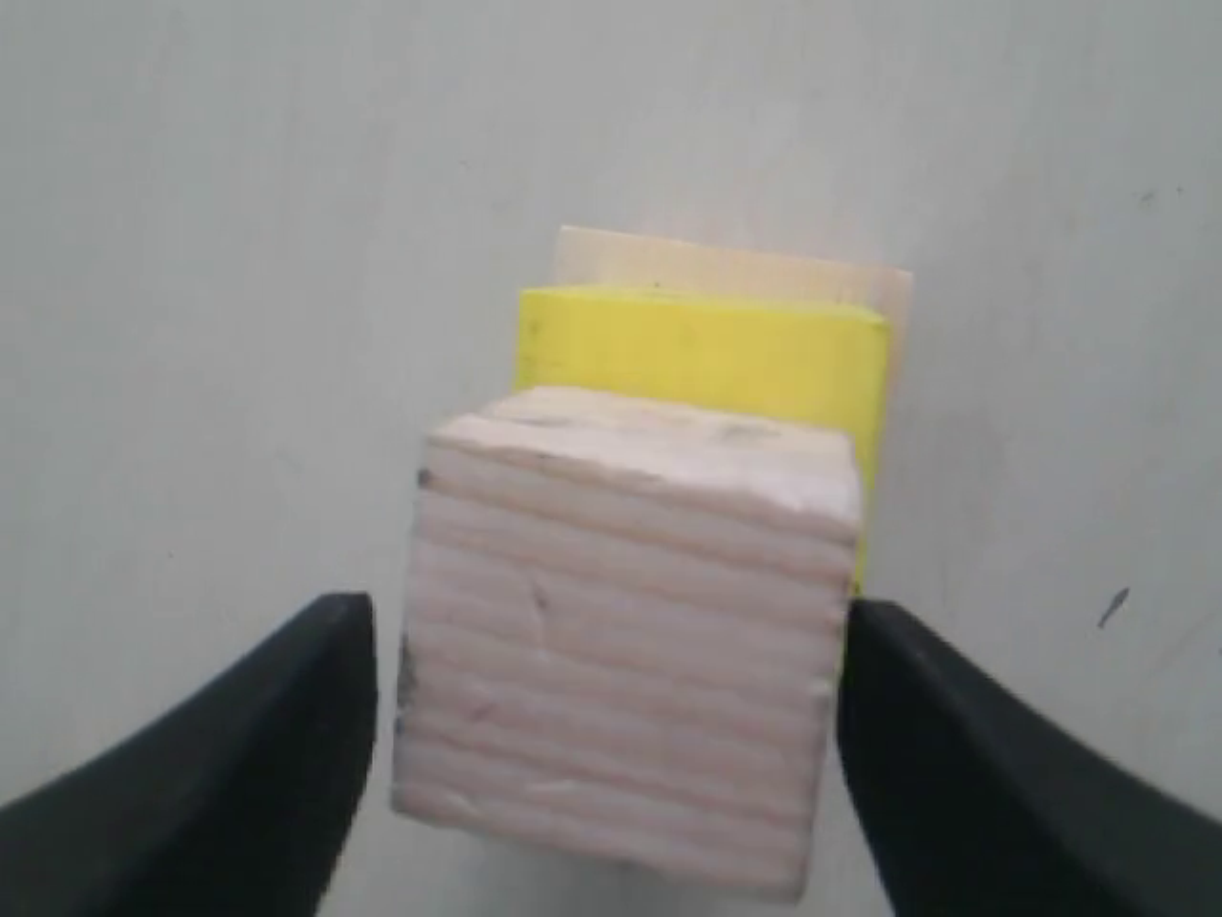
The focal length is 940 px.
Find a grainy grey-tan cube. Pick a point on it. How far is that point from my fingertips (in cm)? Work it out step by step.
Where the fingertips would meet: pixel (620, 666), depth ≈ 12.0 cm
Grainy grey-tan cube: pixel (623, 652), depth ≈ 10.0 cm
Forward = object depth - fingertip depth = 10.0 - 12.0 = -2.0 cm
Right of the fingertips ≈ 0.0 cm
Down from the fingertips ≈ -0.7 cm
Straight-line distance = √(forward² + right² + down²) = √((-2.0)² + 0.0² + (-0.7)²) = 2.1 cm
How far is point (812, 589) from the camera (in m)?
0.096
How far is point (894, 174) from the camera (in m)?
0.268
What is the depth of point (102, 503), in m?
0.348
